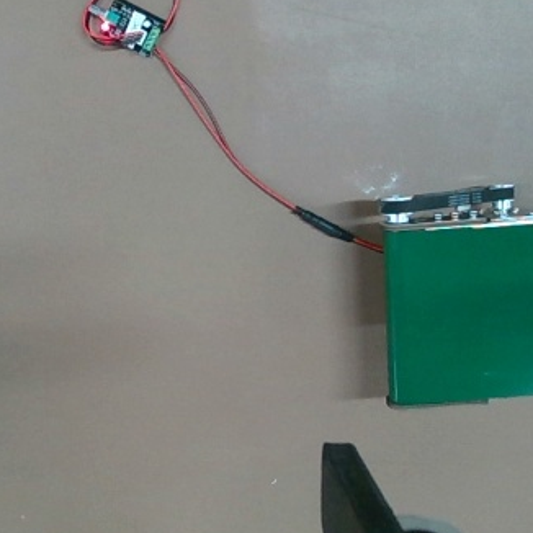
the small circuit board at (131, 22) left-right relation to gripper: left
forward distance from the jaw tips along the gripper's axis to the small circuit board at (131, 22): 40.1 centimeters
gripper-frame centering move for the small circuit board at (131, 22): left by 3.1 centimeters / up by 20.0 centimeters
